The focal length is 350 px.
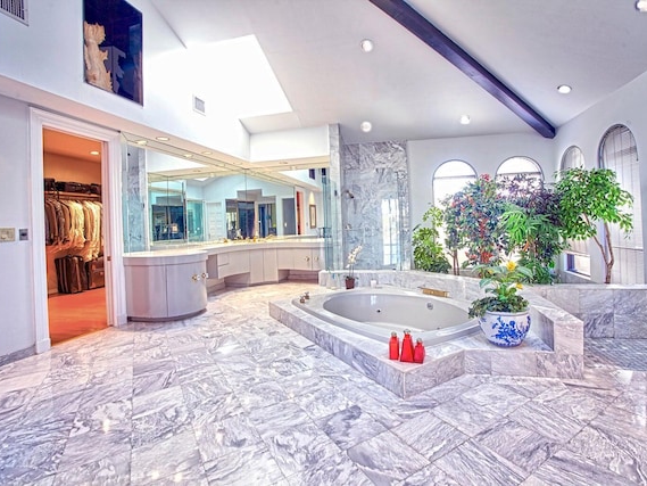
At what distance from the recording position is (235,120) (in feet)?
19.3

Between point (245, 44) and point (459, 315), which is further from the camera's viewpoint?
point (245, 44)

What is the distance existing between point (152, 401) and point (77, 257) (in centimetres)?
539

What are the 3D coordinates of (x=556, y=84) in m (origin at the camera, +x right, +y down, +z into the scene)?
(2.93, -1.98, 4.26)

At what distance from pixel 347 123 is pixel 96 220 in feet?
15.5

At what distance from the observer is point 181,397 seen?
7.72 feet

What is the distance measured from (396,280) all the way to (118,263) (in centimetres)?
371

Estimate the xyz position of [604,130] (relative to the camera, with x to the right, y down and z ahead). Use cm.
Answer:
(348, -140, 420)

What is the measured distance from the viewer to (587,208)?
361cm

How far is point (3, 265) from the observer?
3058 mm

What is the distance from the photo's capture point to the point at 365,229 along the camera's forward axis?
6487 millimetres

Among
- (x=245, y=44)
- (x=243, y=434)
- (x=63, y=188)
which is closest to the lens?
(x=243, y=434)

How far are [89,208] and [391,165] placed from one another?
548 cm

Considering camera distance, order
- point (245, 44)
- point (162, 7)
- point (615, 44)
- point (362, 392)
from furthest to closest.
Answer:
point (245, 44) > point (162, 7) > point (615, 44) > point (362, 392)

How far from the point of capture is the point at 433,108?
5.45 metres

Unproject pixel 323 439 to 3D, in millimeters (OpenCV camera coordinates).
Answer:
(2, 1033, 1821)

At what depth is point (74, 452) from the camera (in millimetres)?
1808

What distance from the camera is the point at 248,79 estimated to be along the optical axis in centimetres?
558

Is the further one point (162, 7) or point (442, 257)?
point (442, 257)

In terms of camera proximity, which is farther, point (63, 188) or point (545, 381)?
point (63, 188)

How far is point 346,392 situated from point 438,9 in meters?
3.85

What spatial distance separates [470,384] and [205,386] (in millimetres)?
1873

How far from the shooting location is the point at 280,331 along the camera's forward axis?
12.4 ft
